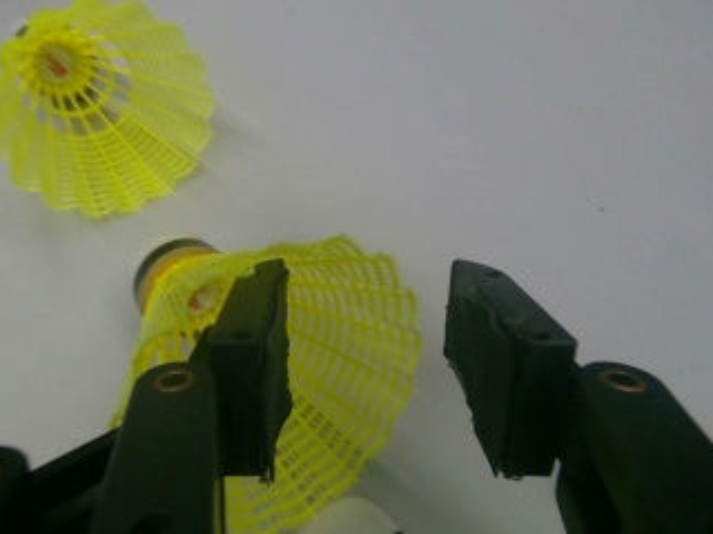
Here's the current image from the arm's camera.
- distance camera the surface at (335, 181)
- approximately 17.5 centimeters
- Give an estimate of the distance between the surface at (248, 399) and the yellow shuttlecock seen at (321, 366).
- approximately 6.6 centimeters
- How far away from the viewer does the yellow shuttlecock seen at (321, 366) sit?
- approximately 13.5 centimeters
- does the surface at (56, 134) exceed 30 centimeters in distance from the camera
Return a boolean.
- false
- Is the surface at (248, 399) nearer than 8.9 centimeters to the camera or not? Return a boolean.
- true
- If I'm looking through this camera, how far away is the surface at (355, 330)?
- approximately 13.3 centimeters
